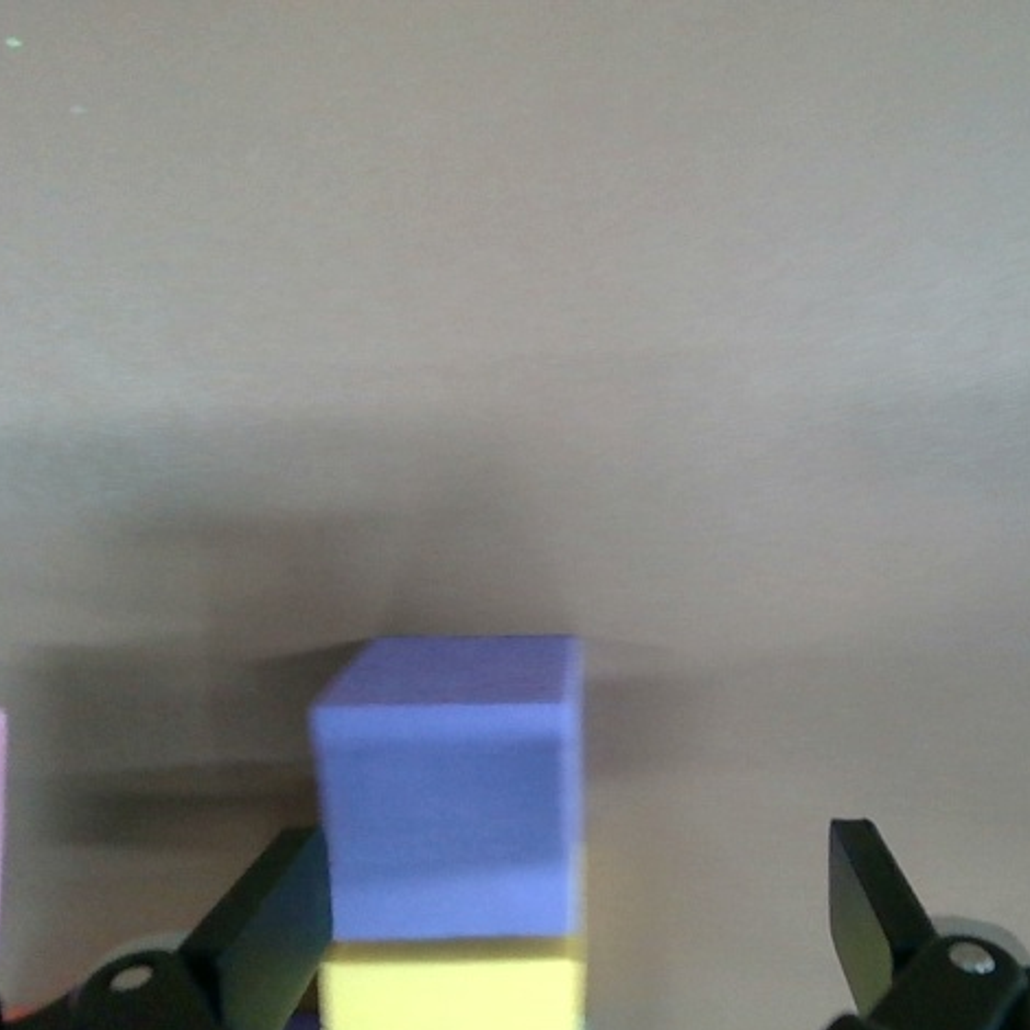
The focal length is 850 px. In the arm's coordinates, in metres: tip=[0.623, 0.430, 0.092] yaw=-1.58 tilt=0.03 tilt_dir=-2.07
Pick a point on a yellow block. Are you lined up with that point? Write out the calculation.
Yellow block: pixel (463, 996)
Spot straight below the gripper: (586, 748)
Offset right in the image ≈ -0.030 m
Offset up in the image ≈ -0.056 m
Image right, in the arm's axes = (cos(yaw), sin(yaw)) = (cos(-1.58), sin(-1.58)) = (-0.009, -1.000)
Image up, in the arm's axes = (-sin(yaw), cos(yaw)) = (1.000, -0.009)
Move = offset right · image right + offset up · image up = -0.030 · (-0.009, -1.000) + (-0.056) · (1.000, -0.009) = (-0.056, 0.031) m
Target = tip + move = (0.623, 0.430) + (-0.056, 0.031) = (0.567, 0.461) m
Length of the move = √((-0.056)² + 0.031²) = 0.064 m
Lined up (within 0.02 m)? 0.064 ≥ 0.02, so no
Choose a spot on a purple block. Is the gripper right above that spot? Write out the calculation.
Purple block: pixel (448, 735)
Spot straight below the gripper: (586, 748)
Offset right in the image ≈ -0.031 m
Offset up in the image ≈ 0.010 m
Image right, in the arm's axes = (cos(yaw), sin(yaw)) = (cos(-1.58), sin(-1.58)) = (-0.009, -1.000)
Image up, in the arm's axes = (-sin(yaw), cos(yaw)) = (1.000, -0.009)
Move = offset right · image right + offset up · image up = -0.031 · (-0.009, -1.000) + 0.010 · (1.000, -0.009) = (0.010, 0.031) m
Target = tip + move = (0.623, 0.430) + (0.010, 0.031) = (0.633, 0.461) m
Length of the move = √(0.010² + 0.031²) = 0.033 m
Lined up (within 0.02 m)? 0.033 ≥ 0.02, so no
